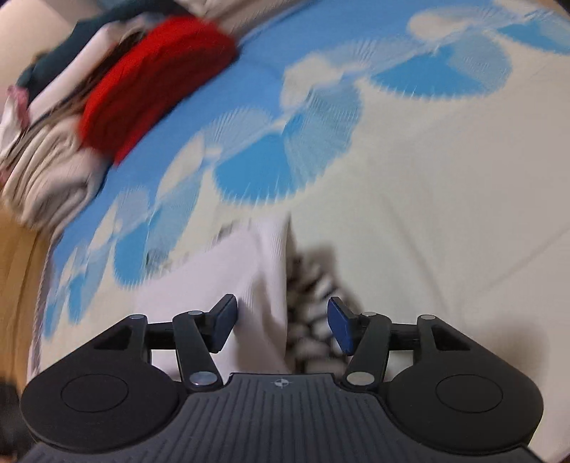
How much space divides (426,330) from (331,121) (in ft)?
1.021

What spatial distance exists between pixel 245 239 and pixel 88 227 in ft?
2.583

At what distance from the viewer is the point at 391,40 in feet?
1.165

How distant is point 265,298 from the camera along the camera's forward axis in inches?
5.79

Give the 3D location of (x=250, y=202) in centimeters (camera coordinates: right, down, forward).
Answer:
(-4.2, -4.6, 33.4)

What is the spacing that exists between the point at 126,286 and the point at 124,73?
0.597 metres

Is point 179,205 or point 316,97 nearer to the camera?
point 316,97

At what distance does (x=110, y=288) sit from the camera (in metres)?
0.444

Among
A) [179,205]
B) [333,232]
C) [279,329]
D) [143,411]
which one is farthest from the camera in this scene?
[179,205]

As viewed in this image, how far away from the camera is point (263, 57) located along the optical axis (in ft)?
1.854

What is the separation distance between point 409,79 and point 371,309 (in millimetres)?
310

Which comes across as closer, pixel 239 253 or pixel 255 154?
pixel 239 253

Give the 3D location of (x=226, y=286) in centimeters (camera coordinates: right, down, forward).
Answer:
(-3.5, 2.9, 15.9)

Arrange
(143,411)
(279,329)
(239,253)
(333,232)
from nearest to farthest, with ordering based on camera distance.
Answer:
(143,411)
(279,329)
(239,253)
(333,232)

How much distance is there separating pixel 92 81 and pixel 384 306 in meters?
1.017

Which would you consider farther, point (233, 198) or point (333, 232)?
point (233, 198)

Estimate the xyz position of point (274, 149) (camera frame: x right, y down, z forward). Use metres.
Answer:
(-0.013, -0.125, 0.359)

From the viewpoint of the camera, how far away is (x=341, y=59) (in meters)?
0.393

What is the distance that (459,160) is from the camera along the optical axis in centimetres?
21.3

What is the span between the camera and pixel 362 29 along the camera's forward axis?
0.420 metres

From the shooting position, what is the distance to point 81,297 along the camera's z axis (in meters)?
0.512

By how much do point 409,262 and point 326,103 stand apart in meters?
0.264

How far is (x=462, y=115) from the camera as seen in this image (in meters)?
0.230
